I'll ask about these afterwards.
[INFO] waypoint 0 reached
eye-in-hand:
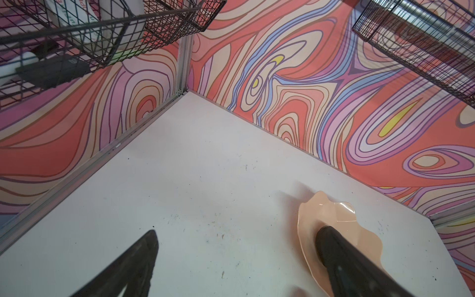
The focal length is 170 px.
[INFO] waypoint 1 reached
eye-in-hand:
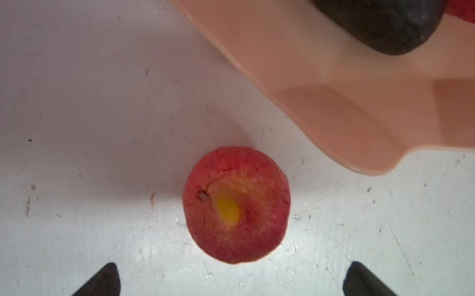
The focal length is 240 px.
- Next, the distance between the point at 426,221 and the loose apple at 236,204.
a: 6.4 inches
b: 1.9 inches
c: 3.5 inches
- a
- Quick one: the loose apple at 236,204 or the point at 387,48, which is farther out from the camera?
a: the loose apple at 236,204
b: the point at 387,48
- b
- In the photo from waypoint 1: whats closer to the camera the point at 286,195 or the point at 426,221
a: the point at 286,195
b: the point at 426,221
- a
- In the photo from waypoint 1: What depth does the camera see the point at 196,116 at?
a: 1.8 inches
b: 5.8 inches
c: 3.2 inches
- b
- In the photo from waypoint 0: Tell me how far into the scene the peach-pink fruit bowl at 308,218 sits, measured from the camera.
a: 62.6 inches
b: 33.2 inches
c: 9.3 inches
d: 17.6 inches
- d
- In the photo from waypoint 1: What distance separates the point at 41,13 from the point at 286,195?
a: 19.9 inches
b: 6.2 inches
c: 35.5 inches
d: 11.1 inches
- b
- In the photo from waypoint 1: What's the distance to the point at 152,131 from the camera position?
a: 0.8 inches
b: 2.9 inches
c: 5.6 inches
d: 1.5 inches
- c
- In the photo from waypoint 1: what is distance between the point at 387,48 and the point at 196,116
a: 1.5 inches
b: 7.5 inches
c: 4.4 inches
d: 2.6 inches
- c
